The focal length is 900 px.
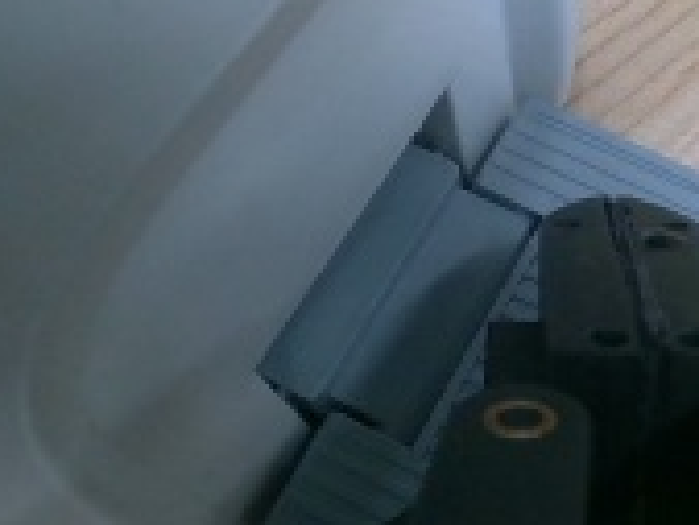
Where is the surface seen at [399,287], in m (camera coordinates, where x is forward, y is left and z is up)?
(0.109, -0.006, -0.003)

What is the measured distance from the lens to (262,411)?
3.86 inches

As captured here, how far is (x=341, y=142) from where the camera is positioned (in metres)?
0.089

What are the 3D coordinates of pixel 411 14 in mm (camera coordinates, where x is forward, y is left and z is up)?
(88, -6, 24)

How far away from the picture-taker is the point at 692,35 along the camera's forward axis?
0.461 feet

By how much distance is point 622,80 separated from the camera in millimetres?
139

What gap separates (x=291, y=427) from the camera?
0.095m

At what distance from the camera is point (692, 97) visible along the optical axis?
135 mm

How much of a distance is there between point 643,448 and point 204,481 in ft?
0.139

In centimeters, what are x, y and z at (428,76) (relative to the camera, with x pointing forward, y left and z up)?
(9.8, -0.9, 2.0)

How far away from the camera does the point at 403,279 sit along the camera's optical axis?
0.109 metres

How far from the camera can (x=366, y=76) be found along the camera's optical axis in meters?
0.086

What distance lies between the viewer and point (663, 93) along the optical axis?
13.6 cm
